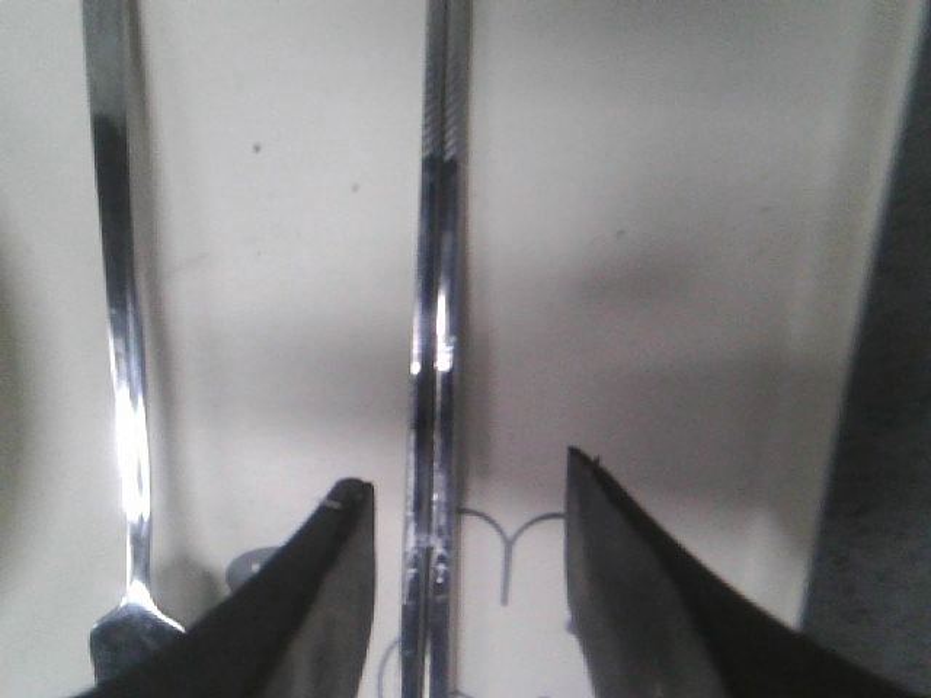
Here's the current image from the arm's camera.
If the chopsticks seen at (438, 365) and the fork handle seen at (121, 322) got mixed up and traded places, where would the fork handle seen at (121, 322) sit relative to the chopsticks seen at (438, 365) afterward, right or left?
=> right
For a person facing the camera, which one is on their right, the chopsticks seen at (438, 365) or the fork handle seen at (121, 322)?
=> the fork handle
